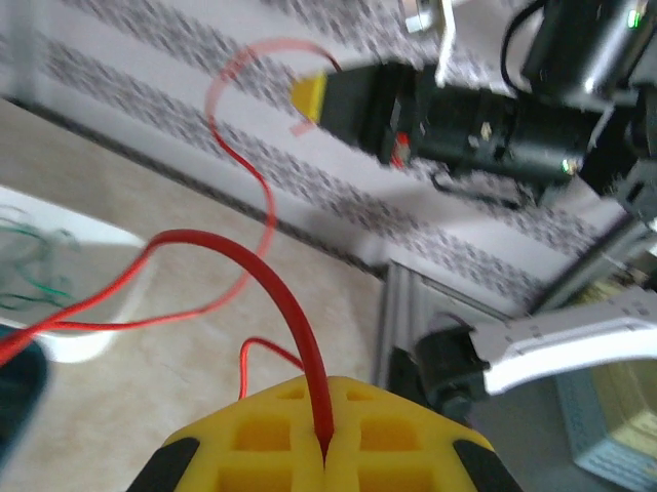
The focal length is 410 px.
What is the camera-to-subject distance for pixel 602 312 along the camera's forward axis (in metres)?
0.423

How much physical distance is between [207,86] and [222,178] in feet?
0.540

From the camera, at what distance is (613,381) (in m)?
0.572

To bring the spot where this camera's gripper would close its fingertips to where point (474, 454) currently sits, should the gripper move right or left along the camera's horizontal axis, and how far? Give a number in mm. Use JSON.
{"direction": "right", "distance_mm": 22}

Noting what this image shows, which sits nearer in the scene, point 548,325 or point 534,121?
point 534,121

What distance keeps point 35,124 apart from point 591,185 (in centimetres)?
77.0

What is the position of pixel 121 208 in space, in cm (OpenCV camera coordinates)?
(-29.6, -6.0, 59.4)

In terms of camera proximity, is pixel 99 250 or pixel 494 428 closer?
pixel 99 250

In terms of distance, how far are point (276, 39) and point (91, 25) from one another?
305mm

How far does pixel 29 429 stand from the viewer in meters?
0.355

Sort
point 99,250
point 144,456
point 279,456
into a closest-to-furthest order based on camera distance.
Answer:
point 279,456
point 144,456
point 99,250

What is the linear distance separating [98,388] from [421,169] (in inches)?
21.43

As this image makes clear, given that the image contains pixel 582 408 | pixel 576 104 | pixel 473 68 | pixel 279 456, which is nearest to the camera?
pixel 279 456

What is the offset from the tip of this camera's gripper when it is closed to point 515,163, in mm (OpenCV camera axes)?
(127, -91, 170)

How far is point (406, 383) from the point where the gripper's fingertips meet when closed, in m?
0.468

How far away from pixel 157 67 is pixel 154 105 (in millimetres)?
66

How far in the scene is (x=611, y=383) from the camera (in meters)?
0.572

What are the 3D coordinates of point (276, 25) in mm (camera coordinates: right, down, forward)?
(-66, -328, 586)

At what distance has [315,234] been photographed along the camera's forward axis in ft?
2.559

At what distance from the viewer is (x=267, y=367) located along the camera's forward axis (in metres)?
0.502

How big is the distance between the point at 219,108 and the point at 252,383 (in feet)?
1.483

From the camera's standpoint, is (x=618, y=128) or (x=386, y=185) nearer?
(x=618, y=128)

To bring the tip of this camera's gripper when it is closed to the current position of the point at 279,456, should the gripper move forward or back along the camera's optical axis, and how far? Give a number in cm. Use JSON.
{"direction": "back", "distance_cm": 3.4}

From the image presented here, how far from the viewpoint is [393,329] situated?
64.3 cm

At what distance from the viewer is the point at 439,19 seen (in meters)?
0.254

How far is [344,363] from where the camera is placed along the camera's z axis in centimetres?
55.4

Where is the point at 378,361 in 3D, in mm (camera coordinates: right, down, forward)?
(82, 162, 583)
